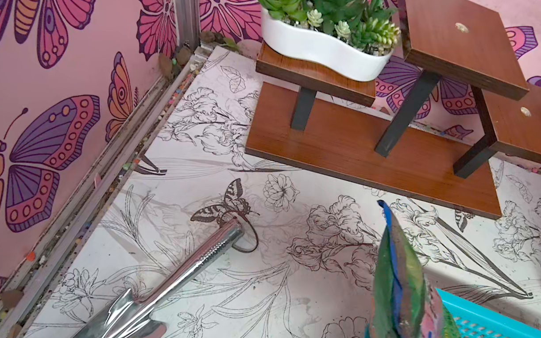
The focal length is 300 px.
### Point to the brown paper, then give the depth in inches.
I don't see any brown paper in this image.

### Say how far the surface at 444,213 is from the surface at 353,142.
7.7 in

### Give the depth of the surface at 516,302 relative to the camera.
15.8 in

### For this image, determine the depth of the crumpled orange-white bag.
The camera can't see the crumpled orange-white bag from here.

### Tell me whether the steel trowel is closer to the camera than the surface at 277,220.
Yep

